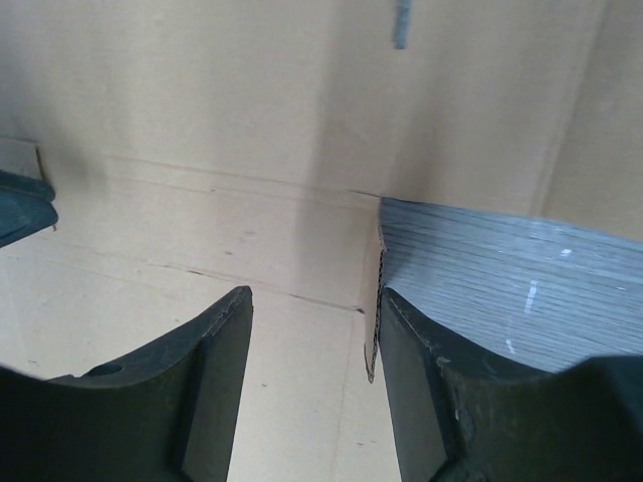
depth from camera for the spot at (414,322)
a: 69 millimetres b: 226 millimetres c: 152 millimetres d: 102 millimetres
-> d
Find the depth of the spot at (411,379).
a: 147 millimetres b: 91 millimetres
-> b
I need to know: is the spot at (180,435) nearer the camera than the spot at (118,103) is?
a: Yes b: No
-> a
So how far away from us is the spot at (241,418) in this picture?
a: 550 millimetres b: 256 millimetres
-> b
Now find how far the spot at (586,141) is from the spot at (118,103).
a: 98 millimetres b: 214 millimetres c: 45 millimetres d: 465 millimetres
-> b
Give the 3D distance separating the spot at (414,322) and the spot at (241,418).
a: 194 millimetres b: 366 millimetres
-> a
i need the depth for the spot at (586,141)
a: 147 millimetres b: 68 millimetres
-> a
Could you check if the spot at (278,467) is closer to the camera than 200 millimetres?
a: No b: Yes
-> a
